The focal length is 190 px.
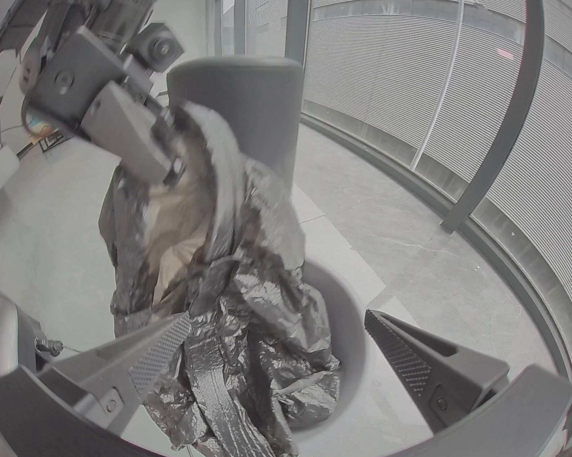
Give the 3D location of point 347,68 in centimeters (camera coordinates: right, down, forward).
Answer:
(39.9, -98.1, 88.1)

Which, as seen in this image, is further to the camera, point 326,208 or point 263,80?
point 326,208

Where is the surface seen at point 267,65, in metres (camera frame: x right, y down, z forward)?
(-0.027, -0.281, 0.250)

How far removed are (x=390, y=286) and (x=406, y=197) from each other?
0.521 meters

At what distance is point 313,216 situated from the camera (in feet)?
2.110

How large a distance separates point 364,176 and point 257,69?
76.5cm

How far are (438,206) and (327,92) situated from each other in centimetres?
103.0

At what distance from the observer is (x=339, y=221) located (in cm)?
63.6

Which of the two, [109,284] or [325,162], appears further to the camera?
[325,162]

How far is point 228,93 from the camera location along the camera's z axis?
263 mm

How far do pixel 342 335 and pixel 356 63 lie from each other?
1.304 m

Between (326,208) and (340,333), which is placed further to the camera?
(326,208)

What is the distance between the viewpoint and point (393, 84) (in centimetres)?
71.6

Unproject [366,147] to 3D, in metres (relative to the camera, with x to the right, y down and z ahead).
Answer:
(0.485, -0.481, 1.005)

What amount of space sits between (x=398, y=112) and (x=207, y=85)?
3.142ft

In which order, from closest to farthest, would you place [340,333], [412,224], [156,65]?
1. [156,65]
2. [340,333]
3. [412,224]

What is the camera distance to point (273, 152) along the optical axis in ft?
1.291

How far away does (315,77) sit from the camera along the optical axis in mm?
1126

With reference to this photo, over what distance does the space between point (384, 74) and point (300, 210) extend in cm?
88.1

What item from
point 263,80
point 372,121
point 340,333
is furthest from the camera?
point 372,121

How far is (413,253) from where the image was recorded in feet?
1.813

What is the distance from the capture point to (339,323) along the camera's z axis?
0.178 m

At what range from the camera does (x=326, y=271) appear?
0.726 ft
